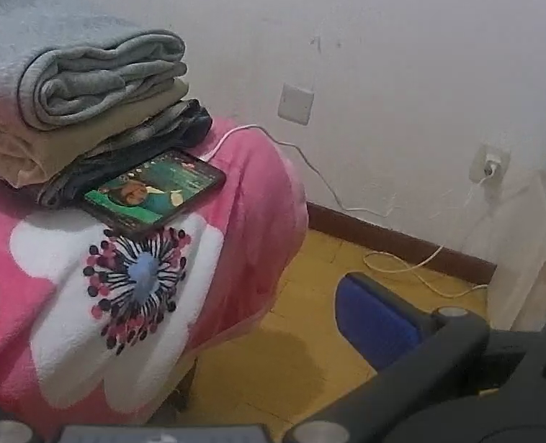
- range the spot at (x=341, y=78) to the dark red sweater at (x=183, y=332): no dark red sweater in this image
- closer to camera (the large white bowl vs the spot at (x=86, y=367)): not in this picture
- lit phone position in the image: (x=153, y=191)
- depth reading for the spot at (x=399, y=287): 1.319 m
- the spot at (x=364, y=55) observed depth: 1.258 m
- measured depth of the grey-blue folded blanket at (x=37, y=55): 0.369 m
